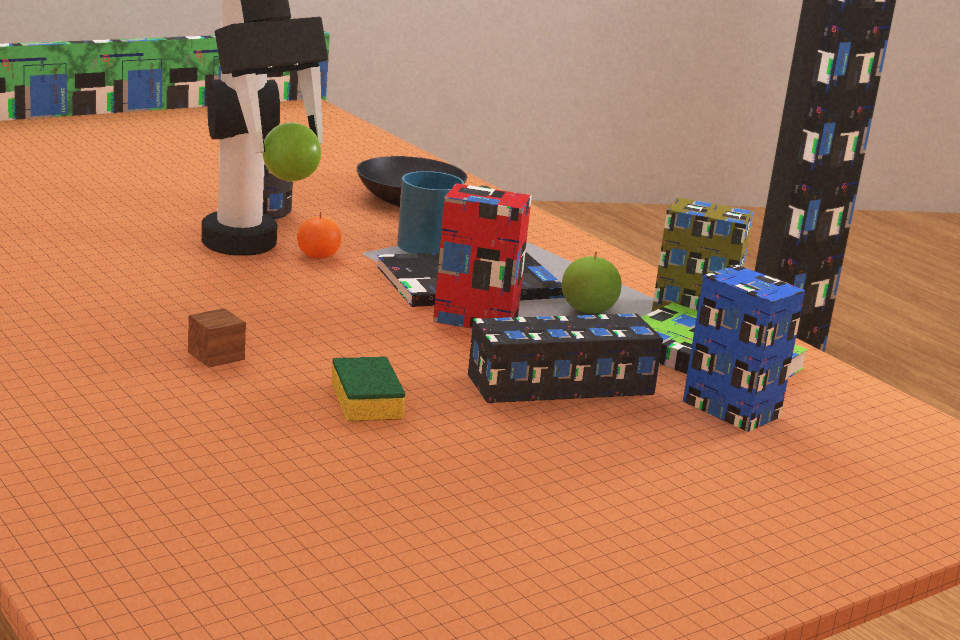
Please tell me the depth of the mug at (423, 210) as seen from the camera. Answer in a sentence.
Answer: The camera is 2.05 m from the mug at (423, 210).
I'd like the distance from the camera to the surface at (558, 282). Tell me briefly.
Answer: Estimated at 1.98 m.
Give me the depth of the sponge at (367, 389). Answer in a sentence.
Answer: The sponge at (367, 389) sits about 1.57 m away.
